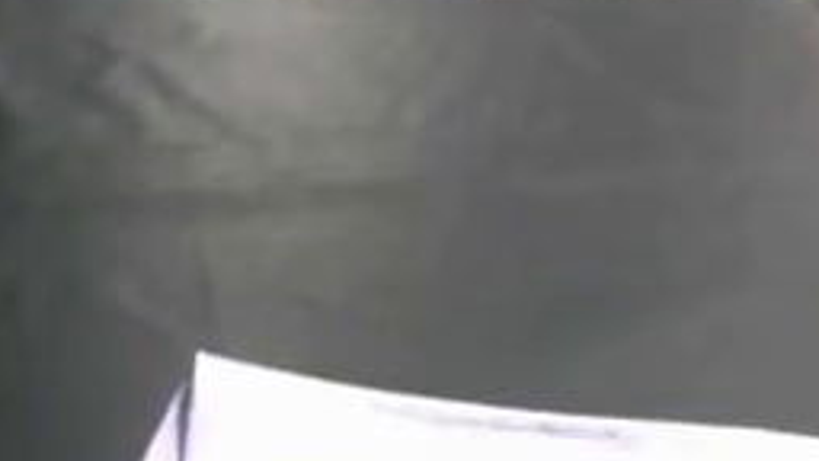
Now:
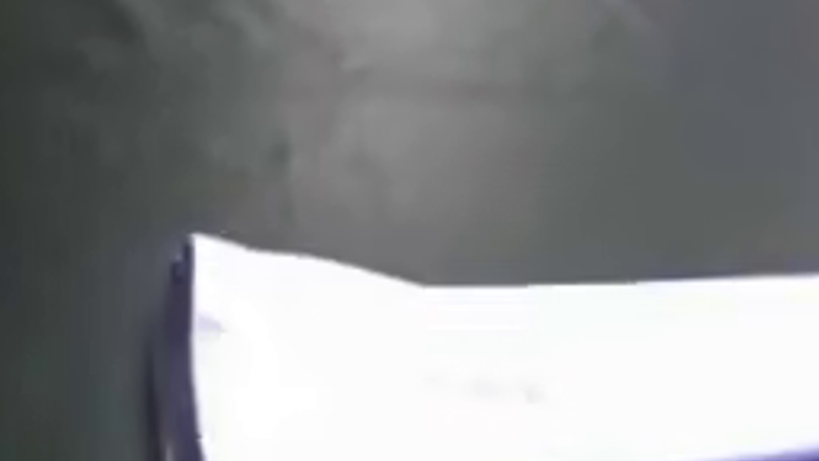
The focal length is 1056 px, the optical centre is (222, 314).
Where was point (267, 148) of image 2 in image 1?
[184, 283]
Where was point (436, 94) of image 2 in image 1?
[388, 188]
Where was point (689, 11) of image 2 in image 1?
[659, 59]
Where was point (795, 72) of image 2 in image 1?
[795, 132]
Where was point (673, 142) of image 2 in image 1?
[682, 238]
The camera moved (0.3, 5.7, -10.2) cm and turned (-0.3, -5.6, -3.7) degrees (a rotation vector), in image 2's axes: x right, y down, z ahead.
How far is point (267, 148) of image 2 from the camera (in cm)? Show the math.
Match in image 1: (184, 283)
Lens distortion: small
Corrected for the turn = (184, 283) rotated by (0.3, 5.6, 3.7) degrees = (290, 278)
Parallax in y = 278 − 148 = 130 px
Pixels from centre = 278 − 314 = -36 px
Depth = (focal length × move down − pixels from centre × move ahead) / parallax = (1056 × 5.7 − (-36) × (-10.2)) / 130 = (6019.2 − 367.2) / 130 = 5652 / 130 = 43.5 cm
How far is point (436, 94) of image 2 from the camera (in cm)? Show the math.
Match in image 1: (388, 188)
Lens distortion: small
Corrected for the turn = (388, 188) rotated by (0.3, 5.6, 3.7) degrees = (504, 194)
Parallax in y = 194 − 94 = 100 px
Pixels from centre = 194 − 314 = -120 px
Depth = (focal length × move down − pixels from centre × move ahead) / parallax = (1056 × 5.7 − (-120) × (-10.2)) / 100 = (6019.2 − 1224) / 100 = 4795.2 / 100 = 48.0 cm
